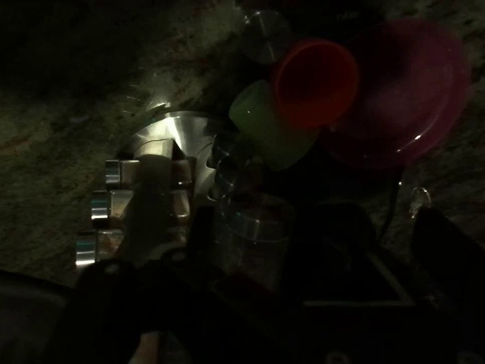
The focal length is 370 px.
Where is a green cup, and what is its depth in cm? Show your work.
Position in the image: (271, 126)
Endpoints: (238, 96), (303, 157)
Span in pixels = √((303 - 238)² + (157 - 96)²) = 89 px
Physical span ≈ 9.7 cm
Distance = focal length × physical span / span in pixels = 370 × 9.7 / 89 = 40.3 cm
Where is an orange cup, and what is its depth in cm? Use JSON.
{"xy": [313, 83], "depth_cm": 34.3}
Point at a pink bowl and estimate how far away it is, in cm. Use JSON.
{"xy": [415, 101], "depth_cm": 45.8}
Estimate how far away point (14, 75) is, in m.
0.390
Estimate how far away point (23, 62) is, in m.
0.386
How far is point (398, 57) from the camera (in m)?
0.430
